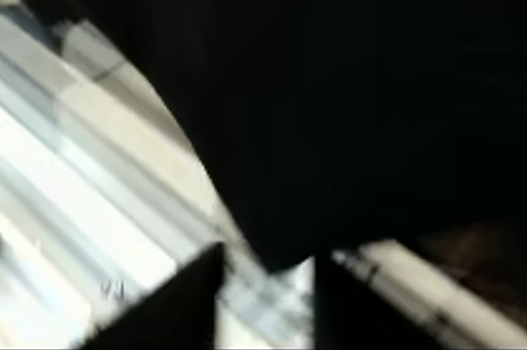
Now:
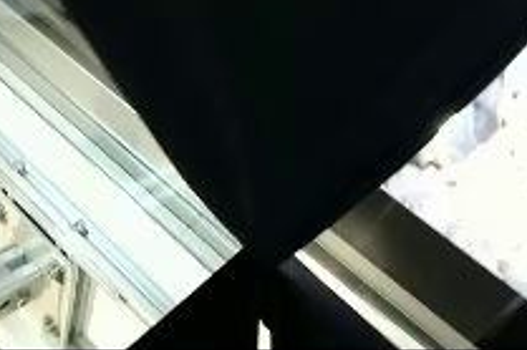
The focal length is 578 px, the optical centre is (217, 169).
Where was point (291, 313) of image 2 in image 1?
on the gripper
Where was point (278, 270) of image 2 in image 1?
on the gripper
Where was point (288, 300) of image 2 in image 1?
on the gripper
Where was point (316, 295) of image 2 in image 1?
on the gripper
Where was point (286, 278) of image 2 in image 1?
on the gripper
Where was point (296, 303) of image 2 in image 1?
on the gripper
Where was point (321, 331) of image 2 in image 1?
on the gripper
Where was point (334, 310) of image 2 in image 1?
on the gripper
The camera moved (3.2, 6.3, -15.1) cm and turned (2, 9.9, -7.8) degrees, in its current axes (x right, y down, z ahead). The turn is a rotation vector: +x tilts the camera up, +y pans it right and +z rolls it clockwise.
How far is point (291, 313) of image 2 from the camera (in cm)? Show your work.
In image 1: it moves with the camera, so can't triangulate
Estimated depth ≈ 12.1 cm
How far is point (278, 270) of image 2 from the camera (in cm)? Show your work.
In image 1: it moves with the camera, so can't triangulate
Estimated depth ≈ 14.2 cm
